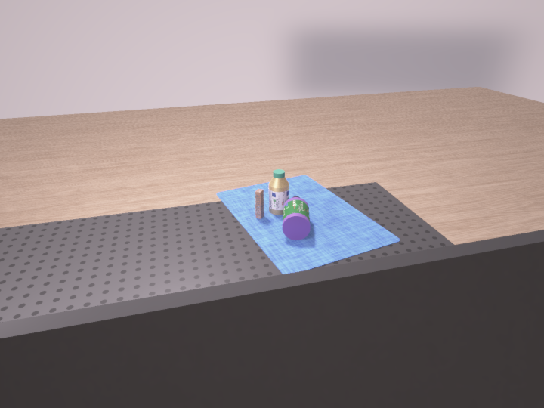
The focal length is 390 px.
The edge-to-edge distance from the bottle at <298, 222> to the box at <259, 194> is 5.4 centimetres.
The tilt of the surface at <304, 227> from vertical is 0 degrees.
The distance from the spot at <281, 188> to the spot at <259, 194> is 5.9 centimetres.
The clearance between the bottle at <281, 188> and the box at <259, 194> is 2.2 centimetres.
